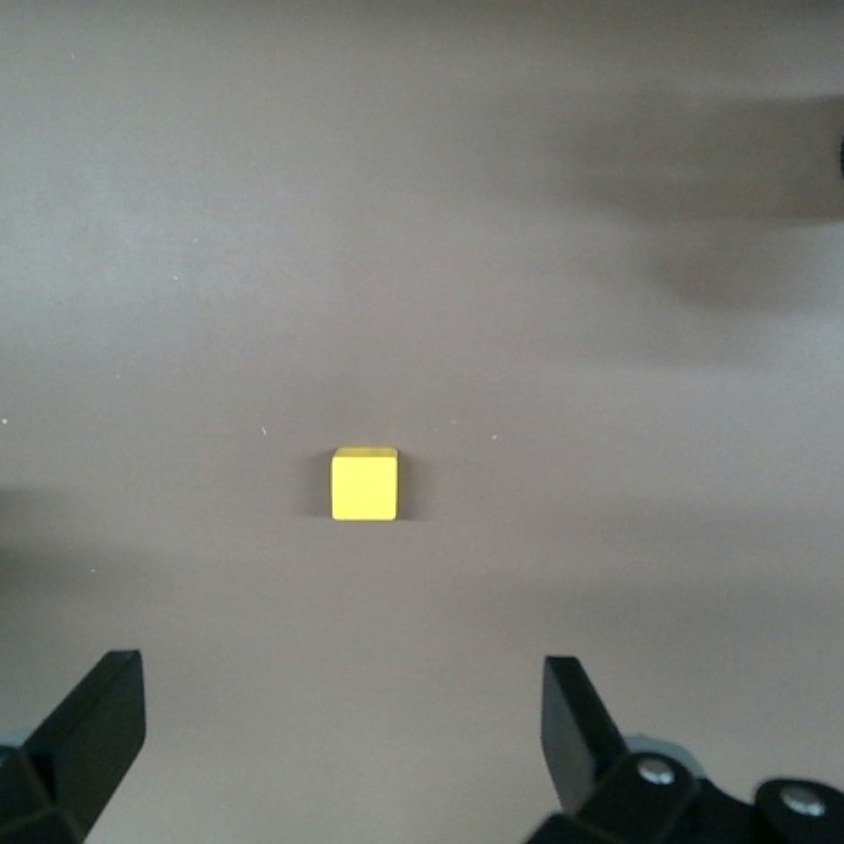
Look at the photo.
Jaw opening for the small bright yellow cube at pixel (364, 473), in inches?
2.0 in
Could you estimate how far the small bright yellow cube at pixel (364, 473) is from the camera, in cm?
52.4 cm
